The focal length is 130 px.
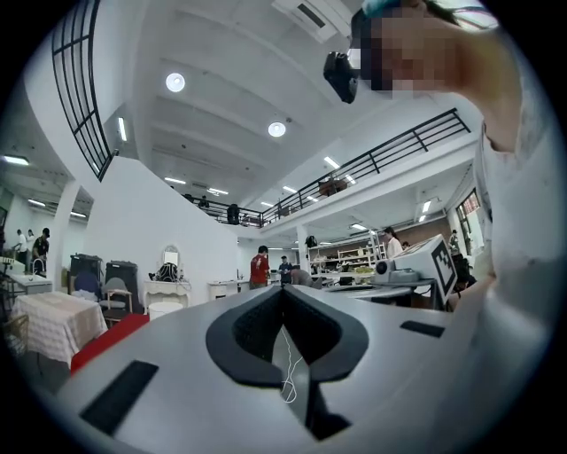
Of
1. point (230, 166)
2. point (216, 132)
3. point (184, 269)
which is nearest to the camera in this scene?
point (184, 269)

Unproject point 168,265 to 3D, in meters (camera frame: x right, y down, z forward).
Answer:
(-2.268, 0.844, 2.143)

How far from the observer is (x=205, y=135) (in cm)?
418.9

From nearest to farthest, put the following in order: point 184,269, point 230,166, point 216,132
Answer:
point 184,269
point 216,132
point 230,166

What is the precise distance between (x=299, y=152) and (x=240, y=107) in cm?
270.8

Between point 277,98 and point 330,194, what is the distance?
3511mm

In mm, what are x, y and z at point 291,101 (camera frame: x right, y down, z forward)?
(282, -3870, 3367)

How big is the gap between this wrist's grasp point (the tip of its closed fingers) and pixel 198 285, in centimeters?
352.8

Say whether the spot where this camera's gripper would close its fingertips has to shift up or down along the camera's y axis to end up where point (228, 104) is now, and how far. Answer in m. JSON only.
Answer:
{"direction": "up", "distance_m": 3.874}

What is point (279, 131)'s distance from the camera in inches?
135.64

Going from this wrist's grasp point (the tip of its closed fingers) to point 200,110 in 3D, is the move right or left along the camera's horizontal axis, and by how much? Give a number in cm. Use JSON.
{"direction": "left", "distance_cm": 270.8}

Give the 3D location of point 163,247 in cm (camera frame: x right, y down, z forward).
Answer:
(-270.1, 55.6, 243.6)

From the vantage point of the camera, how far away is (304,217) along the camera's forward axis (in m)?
4.078

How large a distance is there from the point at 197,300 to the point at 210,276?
0.652 metres

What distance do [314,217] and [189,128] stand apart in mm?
5508

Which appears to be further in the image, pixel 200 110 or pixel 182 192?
pixel 182 192

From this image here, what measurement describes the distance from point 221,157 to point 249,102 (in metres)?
2.733

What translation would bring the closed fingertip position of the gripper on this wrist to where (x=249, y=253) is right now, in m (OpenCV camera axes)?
(-1.560, 1.355, 6.049)

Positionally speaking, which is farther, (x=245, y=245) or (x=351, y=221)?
(x=245, y=245)

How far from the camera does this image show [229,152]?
203.08 inches

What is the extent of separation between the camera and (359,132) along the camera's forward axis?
3778mm

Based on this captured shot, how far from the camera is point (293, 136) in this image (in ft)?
15.163

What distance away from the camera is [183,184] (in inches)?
255.82

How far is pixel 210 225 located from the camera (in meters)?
3.262

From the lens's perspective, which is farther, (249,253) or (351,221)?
(249,253)

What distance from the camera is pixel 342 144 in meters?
4.465

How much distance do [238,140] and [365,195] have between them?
4.866 m
